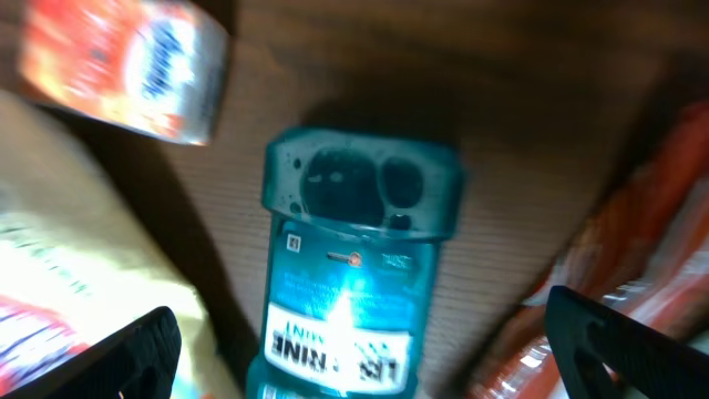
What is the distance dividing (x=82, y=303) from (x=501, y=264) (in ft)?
0.563

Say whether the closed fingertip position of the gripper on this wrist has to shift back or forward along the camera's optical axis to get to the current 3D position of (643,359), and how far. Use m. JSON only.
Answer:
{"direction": "back", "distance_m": 0.031}

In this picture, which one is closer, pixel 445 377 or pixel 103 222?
pixel 103 222

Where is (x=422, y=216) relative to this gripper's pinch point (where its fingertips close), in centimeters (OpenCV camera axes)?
(2.4, -2.8, 2.7)

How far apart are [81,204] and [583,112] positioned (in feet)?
0.669

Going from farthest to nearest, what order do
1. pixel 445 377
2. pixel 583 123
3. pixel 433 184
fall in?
1. pixel 445 377
2. pixel 583 123
3. pixel 433 184

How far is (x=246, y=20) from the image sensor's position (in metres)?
0.159

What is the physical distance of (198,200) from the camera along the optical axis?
17.4cm

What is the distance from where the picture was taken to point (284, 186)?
5.17 inches

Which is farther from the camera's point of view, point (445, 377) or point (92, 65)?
point (445, 377)

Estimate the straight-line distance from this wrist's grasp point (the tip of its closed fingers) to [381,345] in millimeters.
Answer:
43

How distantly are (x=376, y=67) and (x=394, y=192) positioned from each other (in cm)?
6.3

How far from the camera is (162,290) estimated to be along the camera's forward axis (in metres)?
0.150

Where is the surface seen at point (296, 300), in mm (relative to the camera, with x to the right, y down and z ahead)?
(-21, 39, 135)

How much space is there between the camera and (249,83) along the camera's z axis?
0.535 feet

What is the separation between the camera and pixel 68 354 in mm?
150

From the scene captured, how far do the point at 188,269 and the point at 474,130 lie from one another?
0.496 feet

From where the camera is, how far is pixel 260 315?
177 mm

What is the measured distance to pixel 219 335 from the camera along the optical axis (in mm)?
182

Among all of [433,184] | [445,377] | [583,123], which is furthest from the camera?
[445,377]

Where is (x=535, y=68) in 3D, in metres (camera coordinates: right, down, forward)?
(0.074, -0.052, 0.143)

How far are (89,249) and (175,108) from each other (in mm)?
64

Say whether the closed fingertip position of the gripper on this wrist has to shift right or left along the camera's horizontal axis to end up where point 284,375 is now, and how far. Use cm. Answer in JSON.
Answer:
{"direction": "left", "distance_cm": 2.6}

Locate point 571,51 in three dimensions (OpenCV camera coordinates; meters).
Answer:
(0.087, -0.058, 0.140)

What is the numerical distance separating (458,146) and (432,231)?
0.152 feet

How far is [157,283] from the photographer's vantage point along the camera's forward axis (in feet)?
0.490

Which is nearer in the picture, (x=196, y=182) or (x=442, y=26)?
(x=442, y=26)
